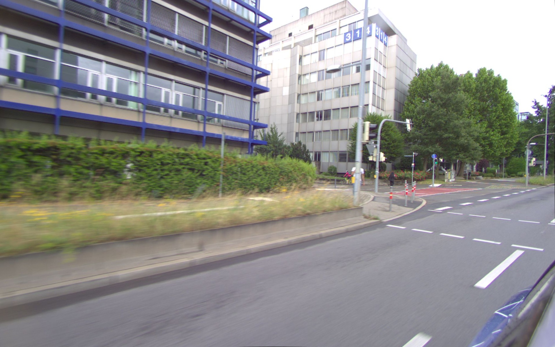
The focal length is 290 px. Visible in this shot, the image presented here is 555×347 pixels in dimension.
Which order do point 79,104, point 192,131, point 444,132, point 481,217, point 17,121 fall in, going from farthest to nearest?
point 444,132 > point 192,131 > point 79,104 > point 17,121 > point 481,217

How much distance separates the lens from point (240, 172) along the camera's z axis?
45.0ft

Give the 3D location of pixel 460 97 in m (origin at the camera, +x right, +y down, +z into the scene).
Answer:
(22.52, -8.40, 34.64)

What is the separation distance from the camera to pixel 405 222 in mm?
8546

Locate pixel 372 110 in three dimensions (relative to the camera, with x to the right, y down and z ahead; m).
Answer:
(14.44, -8.32, 41.92)

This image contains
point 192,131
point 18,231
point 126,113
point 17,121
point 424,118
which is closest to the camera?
point 18,231

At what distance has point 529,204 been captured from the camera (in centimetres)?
1340

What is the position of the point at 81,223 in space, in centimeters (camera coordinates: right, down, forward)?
(-314, 84, 468)

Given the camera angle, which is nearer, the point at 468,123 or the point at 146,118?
the point at 146,118

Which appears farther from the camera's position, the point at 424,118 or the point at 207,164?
the point at 424,118

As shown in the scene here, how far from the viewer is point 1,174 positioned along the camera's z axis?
817 centimetres

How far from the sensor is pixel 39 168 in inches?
345

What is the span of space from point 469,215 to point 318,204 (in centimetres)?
587

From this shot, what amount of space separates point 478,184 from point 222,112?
27.5 m

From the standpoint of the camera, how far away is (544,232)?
7.20 metres

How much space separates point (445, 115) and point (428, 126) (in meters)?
2.50

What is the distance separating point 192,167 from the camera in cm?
1199

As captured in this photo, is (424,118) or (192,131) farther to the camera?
(424,118)

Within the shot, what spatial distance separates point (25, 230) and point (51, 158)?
6936 mm

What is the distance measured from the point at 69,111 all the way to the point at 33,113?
1.33 metres

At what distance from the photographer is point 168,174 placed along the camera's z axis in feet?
37.1

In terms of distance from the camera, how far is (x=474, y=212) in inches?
411

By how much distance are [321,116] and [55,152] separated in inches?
1877
